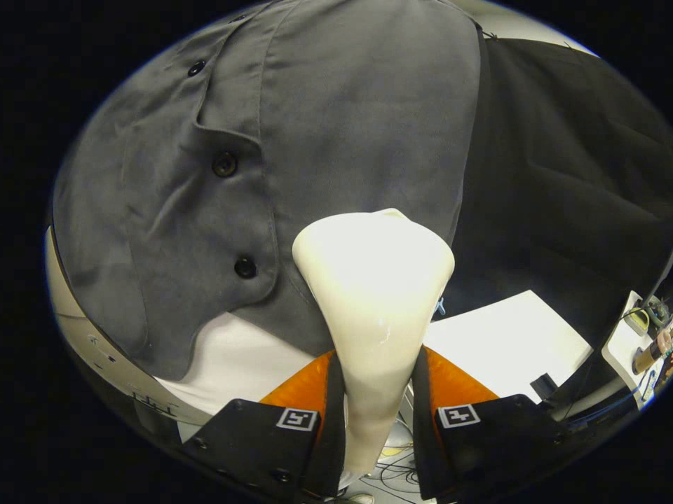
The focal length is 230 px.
**depth from camera for the surface at (521, 166)
(Unit: cm)**
67.0 cm

**Is the surface at (541, 278) at a shallower depth than the surface at (490, 176)?**
yes

**Which is closer to where the photo was taken from, the surface at (524, 365) or the surface at (546, 188)?**
the surface at (524, 365)

